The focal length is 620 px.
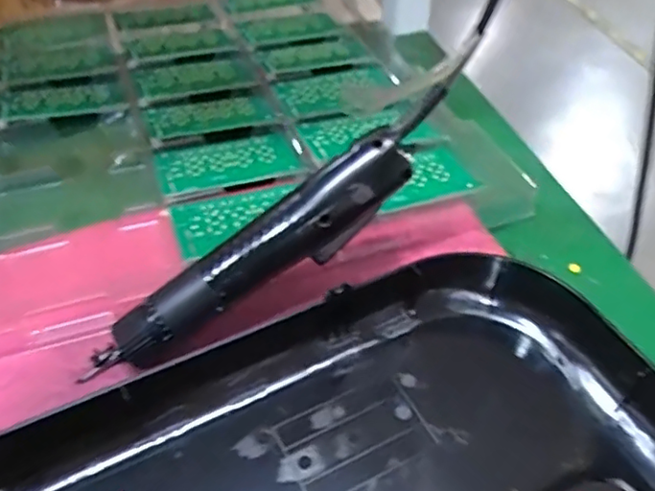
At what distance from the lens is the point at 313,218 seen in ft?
1.154

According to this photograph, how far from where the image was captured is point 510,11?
2437mm

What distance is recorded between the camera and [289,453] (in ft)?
1.060

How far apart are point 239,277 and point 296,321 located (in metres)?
0.042

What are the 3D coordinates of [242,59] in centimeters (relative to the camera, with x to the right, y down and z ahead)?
(-8.2, -17.7, 59.0)

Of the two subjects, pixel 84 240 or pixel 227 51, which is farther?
pixel 227 51

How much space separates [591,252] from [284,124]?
0.261 m

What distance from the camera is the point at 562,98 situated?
8.160 feet

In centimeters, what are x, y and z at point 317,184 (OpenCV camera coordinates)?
(-0.6, -3.5, 35.6)

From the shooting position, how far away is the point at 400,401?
346mm

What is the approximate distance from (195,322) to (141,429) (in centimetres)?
6.5

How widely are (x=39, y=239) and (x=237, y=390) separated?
0.645 feet

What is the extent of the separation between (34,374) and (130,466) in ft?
0.309

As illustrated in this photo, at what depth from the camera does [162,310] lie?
35.1 centimetres

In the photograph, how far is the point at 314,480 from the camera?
1.028 ft

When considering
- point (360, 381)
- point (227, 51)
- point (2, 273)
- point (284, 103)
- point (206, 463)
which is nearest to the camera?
point (206, 463)

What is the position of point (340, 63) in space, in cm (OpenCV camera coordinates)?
(1.2, -16.9, 57.5)

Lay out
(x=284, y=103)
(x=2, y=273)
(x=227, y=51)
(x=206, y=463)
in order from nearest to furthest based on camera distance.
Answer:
(x=206, y=463) → (x=2, y=273) → (x=284, y=103) → (x=227, y=51)

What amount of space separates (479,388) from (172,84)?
0.379m

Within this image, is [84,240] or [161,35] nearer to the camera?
[84,240]

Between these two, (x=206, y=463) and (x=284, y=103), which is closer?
(x=206, y=463)

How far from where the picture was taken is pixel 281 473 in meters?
0.316

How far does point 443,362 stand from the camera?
36.0 centimetres
